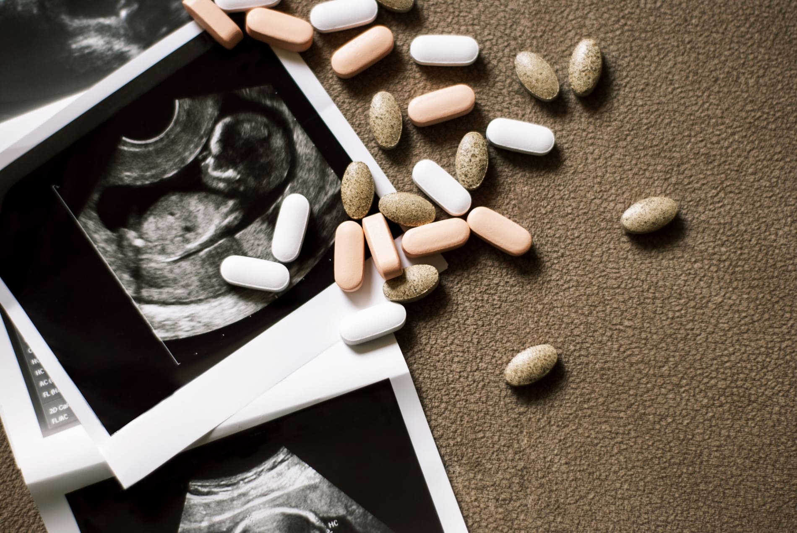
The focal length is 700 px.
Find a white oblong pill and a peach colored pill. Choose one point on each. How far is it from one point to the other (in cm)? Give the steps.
White oblong pill: at (255, 273), depth ≈ 19.6 cm
Peach colored pill: at (349, 256), depth ≈ 19.6 cm
Difference in the image plane ≈ 2.7 cm
Depth difference = 19.6 − 19.6 = 0.0 cm
Total distance = √(difference in the image plane² + depth difference²) = √(2.7² + 0.0²) = 2.7 cm
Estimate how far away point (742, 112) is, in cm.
20.6
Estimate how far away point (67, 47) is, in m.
0.198
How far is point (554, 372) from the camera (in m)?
0.204
